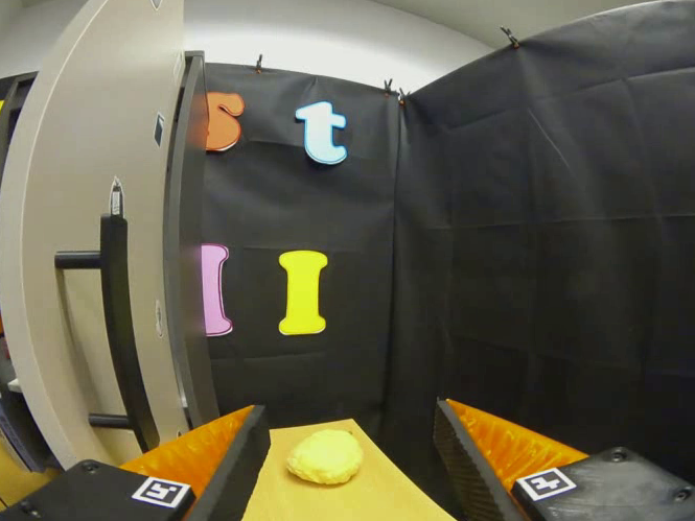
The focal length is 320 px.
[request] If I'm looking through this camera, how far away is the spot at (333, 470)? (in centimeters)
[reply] It's about 45.2 centimeters away.
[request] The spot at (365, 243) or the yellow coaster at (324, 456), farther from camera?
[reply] That's the spot at (365, 243).
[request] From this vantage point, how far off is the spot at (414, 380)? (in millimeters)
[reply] It's about 852 millimeters away.
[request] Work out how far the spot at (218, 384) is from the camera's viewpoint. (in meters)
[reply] About 0.804 meters.
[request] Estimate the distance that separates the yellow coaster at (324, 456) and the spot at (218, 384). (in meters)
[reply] Somewhere around 0.471 meters.
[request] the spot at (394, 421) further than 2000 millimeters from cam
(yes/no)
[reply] No
